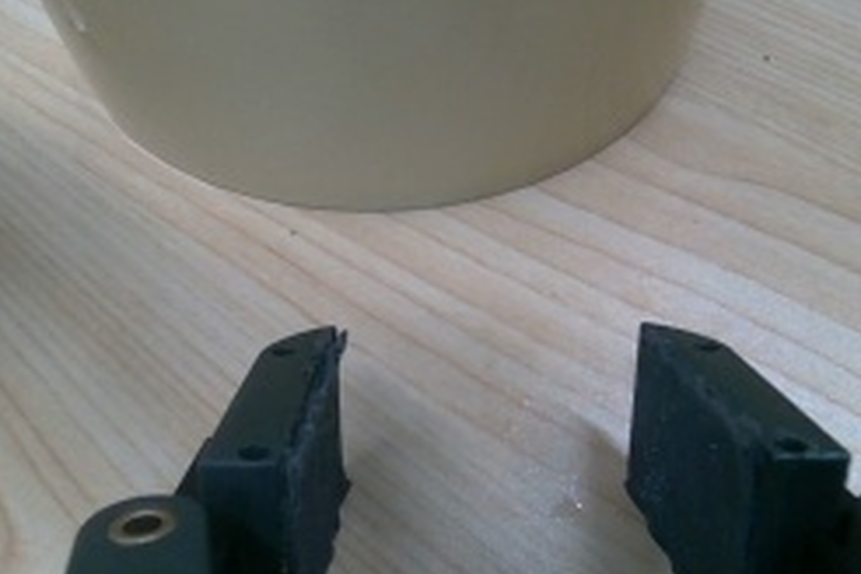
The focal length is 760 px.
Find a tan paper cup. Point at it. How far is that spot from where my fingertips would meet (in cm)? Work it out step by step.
Where the fingertips would meet: at (486, 376), depth ≈ 11.2 cm
Tan paper cup: at (351, 61), depth ≈ 10.8 cm
Forward = object depth − fingertip depth = 10.8 − 11.2 = -0.4 cm
Right of the fingertips ≈ -1.9 cm
Down from the fingertips ≈ -4.5 cm
Total distance = √(forward² + right² + down²) = √((-0.4)² + (-1.9)² + (-4.5)²) = 4.9 cm
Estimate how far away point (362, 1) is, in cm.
10.0
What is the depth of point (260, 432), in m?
0.07
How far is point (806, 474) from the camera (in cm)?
6.6
